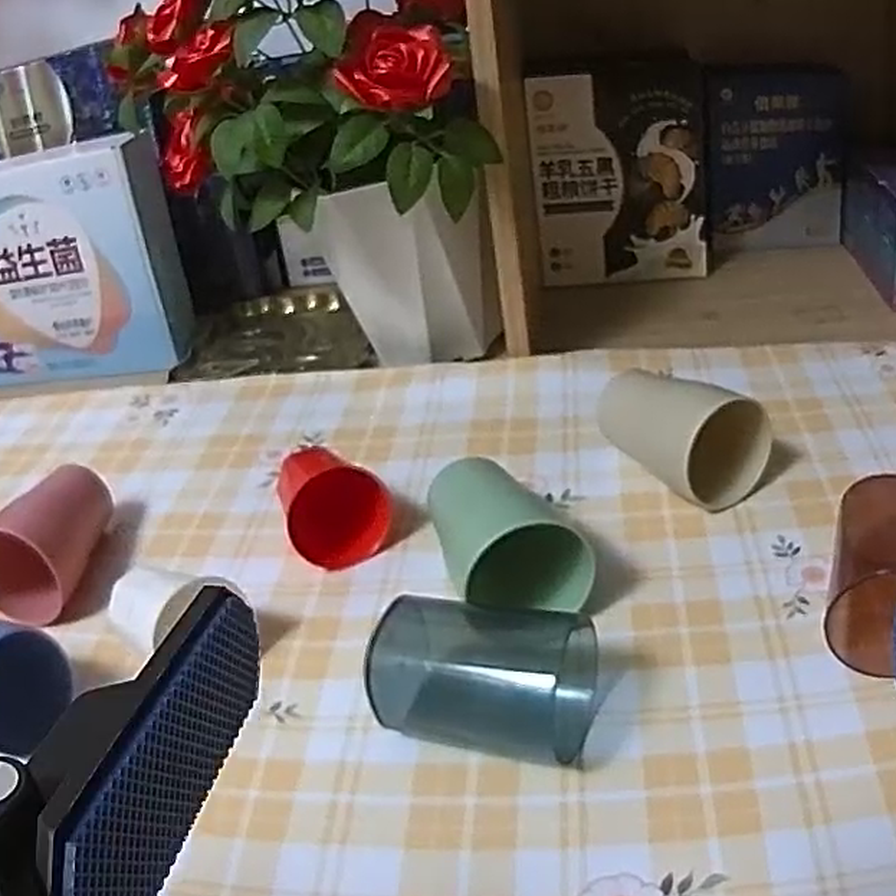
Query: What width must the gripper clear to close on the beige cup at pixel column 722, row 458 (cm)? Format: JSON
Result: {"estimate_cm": 6.3}
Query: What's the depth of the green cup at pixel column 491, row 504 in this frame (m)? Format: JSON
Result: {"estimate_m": 0.444}
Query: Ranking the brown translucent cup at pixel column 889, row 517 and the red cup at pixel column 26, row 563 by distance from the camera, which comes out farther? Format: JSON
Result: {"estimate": "red cup"}
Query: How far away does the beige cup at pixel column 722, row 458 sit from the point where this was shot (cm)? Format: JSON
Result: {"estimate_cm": 54.7}
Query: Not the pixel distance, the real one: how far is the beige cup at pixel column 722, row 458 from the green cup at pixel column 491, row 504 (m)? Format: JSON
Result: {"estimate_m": 0.170}
